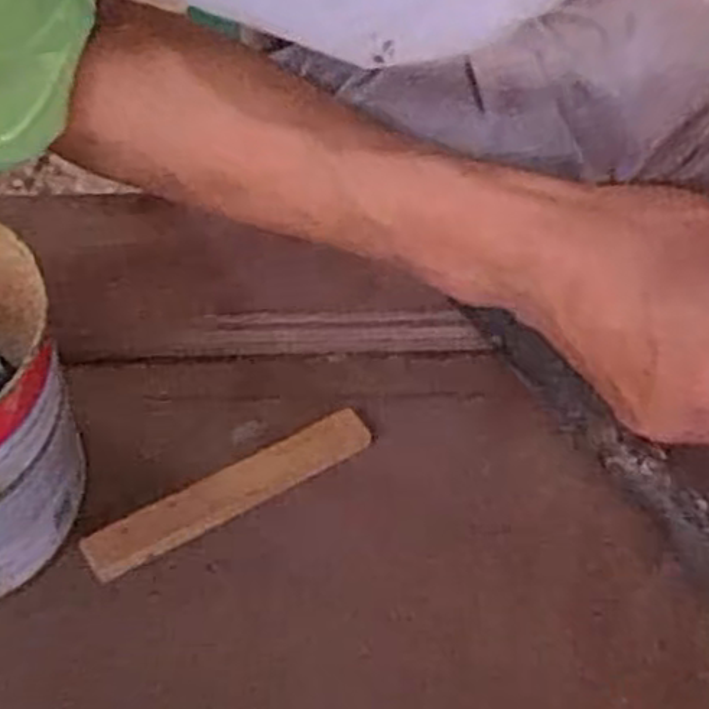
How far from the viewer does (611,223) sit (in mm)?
340

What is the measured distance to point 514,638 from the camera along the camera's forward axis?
1.238 ft

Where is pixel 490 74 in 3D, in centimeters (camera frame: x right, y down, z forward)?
(5.4, -11.3, 40.5)

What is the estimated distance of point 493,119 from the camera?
1.374ft

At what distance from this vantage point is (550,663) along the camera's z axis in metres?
0.373

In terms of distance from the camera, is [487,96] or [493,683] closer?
[493,683]

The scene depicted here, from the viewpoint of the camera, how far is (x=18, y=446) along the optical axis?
12.43 inches

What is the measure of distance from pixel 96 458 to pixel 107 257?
0.087 meters

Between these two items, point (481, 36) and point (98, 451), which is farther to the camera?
point (98, 451)

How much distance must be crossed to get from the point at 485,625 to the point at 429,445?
71mm

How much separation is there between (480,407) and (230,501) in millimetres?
107

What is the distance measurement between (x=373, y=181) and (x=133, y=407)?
13.8 centimetres

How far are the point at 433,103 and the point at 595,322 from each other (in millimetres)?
125

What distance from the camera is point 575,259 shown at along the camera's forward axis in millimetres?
341

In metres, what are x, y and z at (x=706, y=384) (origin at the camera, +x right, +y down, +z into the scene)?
(0.110, 0.009, 0.332)

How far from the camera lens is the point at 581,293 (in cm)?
34.4

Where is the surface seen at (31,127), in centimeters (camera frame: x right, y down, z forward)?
(-11.7, -8.2, 35.1)

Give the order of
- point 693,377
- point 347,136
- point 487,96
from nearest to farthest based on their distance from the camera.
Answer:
point 693,377, point 347,136, point 487,96

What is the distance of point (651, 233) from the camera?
0.340m

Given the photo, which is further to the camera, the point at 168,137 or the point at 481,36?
the point at 168,137

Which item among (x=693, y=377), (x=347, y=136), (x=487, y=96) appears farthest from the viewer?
(x=487, y=96)

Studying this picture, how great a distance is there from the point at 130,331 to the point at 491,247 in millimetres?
159

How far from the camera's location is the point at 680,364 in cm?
33.3
